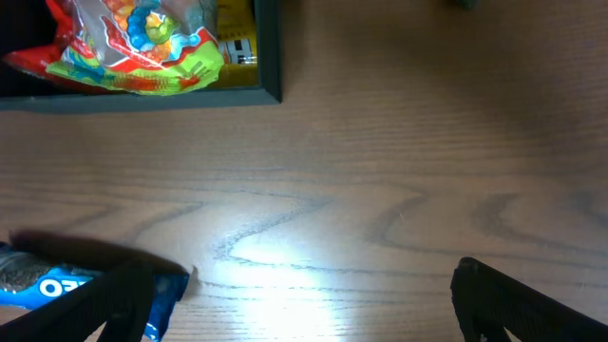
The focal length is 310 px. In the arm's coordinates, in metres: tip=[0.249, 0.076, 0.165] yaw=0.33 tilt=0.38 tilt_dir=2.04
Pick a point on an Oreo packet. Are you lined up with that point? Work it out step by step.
Oreo packet: at (36, 280)
Going straight down, the gripper lands at: (313, 199)
Error right in the image ~ -0.228 m
Error up in the image ~ -0.067 m
Image right, in the arm's axes = (cos(yaw), sin(yaw)) = (cos(0.33), sin(0.33)) = (0.946, 0.324)
Image up, in the arm's axes = (-sin(yaw), cos(yaw)) = (-0.324, 0.946)
Move = error right * image right + error up * image up = -0.228 * (0.946, 0.324) + (-0.067) * (-0.324, 0.946) = (-0.194, -0.137) m
New position = tip + move = (0.249, 0.076) + (-0.194, -0.137) = (0.055, -0.061) m
Distance to move = sqrt((-0.194)**2 + (-0.137)**2) = 0.237 m
Lined up (within 0.02 m)? 0.237 >= 0.02, so no
